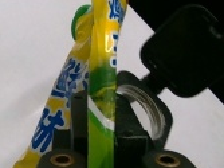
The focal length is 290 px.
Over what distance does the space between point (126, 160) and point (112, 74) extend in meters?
0.024

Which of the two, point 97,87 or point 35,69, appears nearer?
point 97,87

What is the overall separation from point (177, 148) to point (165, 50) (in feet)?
0.573

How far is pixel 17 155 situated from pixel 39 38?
6.36 inches

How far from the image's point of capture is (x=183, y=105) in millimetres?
477

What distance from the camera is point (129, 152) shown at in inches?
3.21

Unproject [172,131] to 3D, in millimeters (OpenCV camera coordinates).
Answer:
(84, 67, 426)

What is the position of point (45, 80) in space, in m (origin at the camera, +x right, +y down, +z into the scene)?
(-0.078, -0.005, 0.331)

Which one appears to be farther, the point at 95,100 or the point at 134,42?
the point at 134,42

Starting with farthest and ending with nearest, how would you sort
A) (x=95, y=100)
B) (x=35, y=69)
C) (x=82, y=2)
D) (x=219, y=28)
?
1. (x=82, y=2)
2. (x=35, y=69)
3. (x=219, y=28)
4. (x=95, y=100)

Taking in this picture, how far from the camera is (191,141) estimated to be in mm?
439

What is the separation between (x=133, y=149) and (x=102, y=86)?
0.020 meters

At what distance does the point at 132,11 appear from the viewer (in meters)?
0.540

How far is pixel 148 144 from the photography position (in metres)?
0.084

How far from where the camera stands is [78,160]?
0.243ft

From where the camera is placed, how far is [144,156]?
3.07 inches

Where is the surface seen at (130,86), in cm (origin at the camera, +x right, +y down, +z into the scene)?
(1.7, 0.3, 28.6)

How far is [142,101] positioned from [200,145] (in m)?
0.198

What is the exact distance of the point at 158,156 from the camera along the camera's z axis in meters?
0.078

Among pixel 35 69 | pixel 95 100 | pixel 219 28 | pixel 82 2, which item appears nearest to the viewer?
pixel 95 100

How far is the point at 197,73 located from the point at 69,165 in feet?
0.787

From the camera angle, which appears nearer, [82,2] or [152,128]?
[152,128]

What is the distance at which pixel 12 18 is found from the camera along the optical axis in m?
0.353
